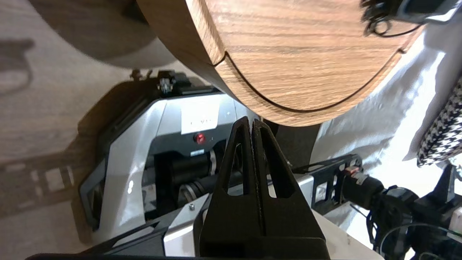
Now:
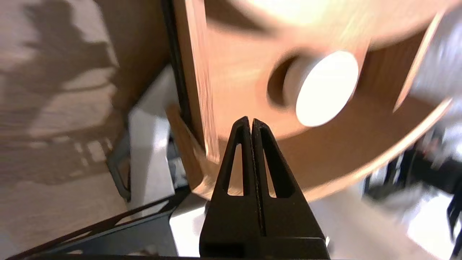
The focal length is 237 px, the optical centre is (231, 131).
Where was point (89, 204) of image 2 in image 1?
[35, 239]
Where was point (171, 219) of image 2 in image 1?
[164, 238]
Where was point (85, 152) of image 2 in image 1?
[40, 181]
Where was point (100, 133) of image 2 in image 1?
[63, 160]
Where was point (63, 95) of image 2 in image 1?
[26, 120]
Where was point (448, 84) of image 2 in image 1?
[365, 127]
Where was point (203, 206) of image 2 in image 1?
[191, 224]
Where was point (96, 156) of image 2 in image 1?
[53, 185]
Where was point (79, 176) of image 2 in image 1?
[29, 207]
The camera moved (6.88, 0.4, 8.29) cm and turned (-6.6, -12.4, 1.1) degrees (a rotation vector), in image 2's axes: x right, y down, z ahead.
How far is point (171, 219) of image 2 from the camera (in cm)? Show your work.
Same point in image 1: (164, 238)
Lens distortion: small
With the camera's turn undone = (164, 238) rotated by (6.6, 12.4, -1.1) degrees = (220, 204)
Shift in x = 220 − 171 = 49 px
Pixels from centre = 220 − 231 = -11 px
Depth = (focal length × move right − pixels from centre × move ahead) ÷ shift = (237 × 6.88 − (-11) × 8.29) ÷ 49 = (1630.56 − (-91.19)) ÷ 49 = 1721.75 ÷ 49 = 35.1 cm
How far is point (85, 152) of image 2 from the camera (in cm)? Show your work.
Same point in image 1: (40, 181)
Lens distortion: small
With the camera's turn undone = (40, 181) rotated by (6.6, 12.4, -1.1) degrees = (116, 151)
Shift in x = 116 − 85 = 31 px
Pixels from centre = 116 − 231 = -115 px
Depth = (focal length × move right − pixels from centre × move ahead) ÷ shift = (237 × 6.88 − (-115) × 8.29) ÷ 31 = (1630.56 − (-953.35)) ÷ 31 = 2583.91 ÷ 31 = 83.4 cm
